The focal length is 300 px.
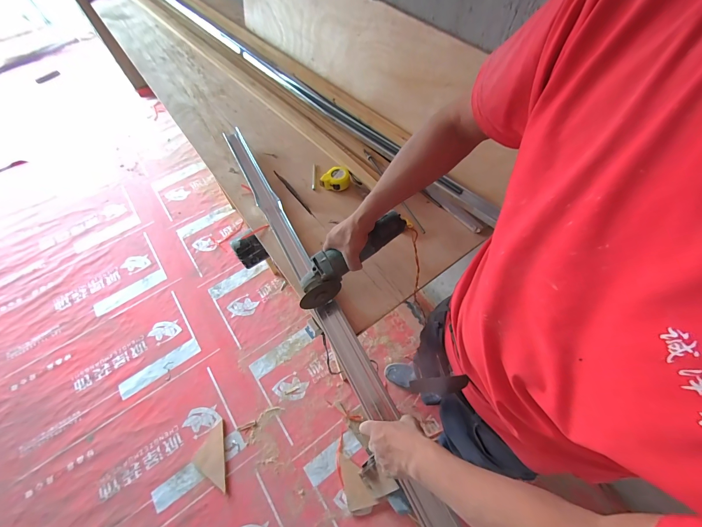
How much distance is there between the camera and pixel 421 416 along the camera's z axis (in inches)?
53.54

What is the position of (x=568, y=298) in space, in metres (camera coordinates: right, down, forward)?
(0.190, 0.031, 0.258)

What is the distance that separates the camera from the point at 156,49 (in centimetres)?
159.0

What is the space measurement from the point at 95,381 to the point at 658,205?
2.074m

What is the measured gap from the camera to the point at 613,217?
20.8cm

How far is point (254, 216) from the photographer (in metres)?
0.856

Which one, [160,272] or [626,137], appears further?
[160,272]

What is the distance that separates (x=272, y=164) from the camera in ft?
3.193

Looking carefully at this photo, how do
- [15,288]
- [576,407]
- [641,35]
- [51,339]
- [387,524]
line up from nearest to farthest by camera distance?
[641,35], [576,407], [387,524], [51,339], [15,288]

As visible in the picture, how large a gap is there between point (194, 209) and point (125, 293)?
0.751 m

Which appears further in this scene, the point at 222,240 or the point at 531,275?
the point at 222,240

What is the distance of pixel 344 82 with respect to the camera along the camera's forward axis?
3.449 feet

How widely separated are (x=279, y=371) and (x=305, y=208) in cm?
96.3

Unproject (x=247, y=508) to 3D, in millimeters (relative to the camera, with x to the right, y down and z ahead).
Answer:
(-427, 1006, 1213)

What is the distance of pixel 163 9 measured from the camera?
75.63 inches

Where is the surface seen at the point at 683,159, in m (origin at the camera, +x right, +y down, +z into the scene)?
(0.187, -0.058, 0.166)

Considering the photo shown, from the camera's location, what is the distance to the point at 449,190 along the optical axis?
76.2 centimetres

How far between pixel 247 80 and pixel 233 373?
1.358 metres

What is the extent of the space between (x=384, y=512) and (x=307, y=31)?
194.6 centimetres

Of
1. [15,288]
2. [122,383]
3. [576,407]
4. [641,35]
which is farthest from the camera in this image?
[15,288]

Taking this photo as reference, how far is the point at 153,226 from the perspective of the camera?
2.083 m

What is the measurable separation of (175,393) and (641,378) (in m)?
1.723

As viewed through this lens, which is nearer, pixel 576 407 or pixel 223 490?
pixel 576 407
